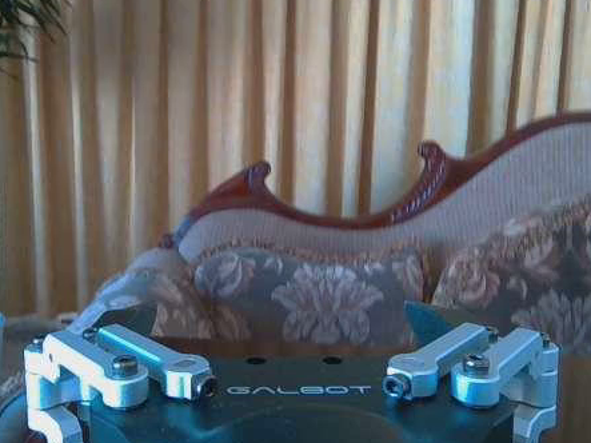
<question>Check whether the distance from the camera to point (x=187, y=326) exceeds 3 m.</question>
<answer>No.</answer>
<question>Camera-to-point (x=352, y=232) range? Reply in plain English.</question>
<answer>Roughly 1.76 m from the viewpoint.</answer>
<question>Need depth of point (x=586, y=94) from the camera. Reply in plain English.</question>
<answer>It's roughly 2.28 m from the lens.</answer>
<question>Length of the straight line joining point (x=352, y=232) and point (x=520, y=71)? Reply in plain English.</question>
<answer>Looks like 1.14 m.</answer>
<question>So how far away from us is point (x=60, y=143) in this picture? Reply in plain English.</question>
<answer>2.26 m from the camera.</answer>
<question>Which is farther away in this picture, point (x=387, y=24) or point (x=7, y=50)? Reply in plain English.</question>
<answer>Farther: point (x=387, y=24)</answer>
